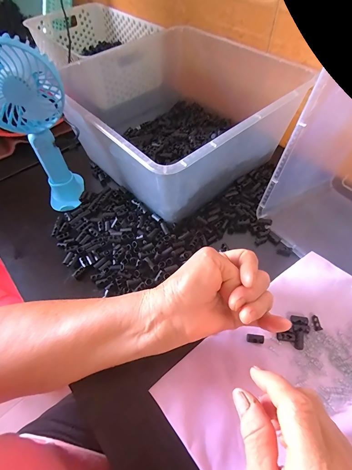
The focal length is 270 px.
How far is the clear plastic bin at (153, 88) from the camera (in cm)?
45.6
